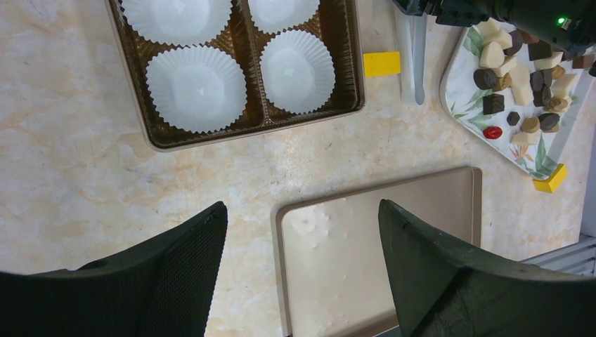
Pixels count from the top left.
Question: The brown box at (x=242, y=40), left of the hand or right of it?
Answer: Left

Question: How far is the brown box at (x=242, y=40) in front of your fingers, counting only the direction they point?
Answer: Approx. 0.179 meters

